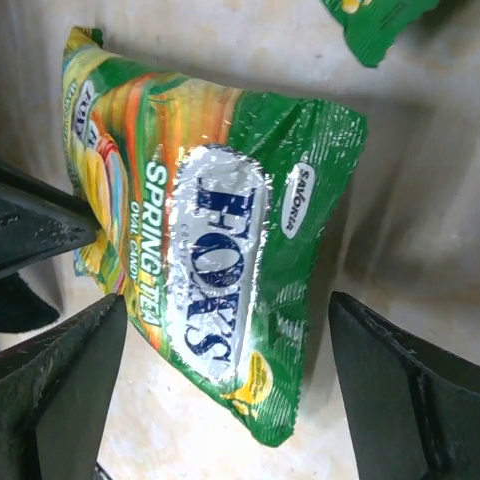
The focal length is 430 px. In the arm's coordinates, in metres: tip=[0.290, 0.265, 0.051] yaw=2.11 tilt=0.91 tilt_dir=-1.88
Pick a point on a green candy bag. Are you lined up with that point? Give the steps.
Green candy bag: at (211, 165)
Where the gripper would land if lowered vertically: (227, 302)
Offset right in the picture ≈ 0.003 m
Offset up in the picture ≈ 0.047 m
Picture right, in the arm's axes = (cos(yaw), sin(yaw)) = (cos(2.11), sin(2.11)) = (-0.513, 0.858)
Picture up, in the arm's axes = (-sin(yaw), cos(yaw)) = (-0.858, -0.513)
Move = offset right · picture right + offset up · picture up = 0.003 · (-0.513, 0.858) + 0.047 · (-0.858, -0.513) = (-0.042, -0.022) m
New position = tip + move = (0.290, 0.265) + (-0.042, -0.022) = (0.248, 0.243) m
Distance to move = √((-0.042)² + (-0.022)²) = 0.047 m
Lined up (within 0.02 m)? 0.047 ≥ 0.02, so no
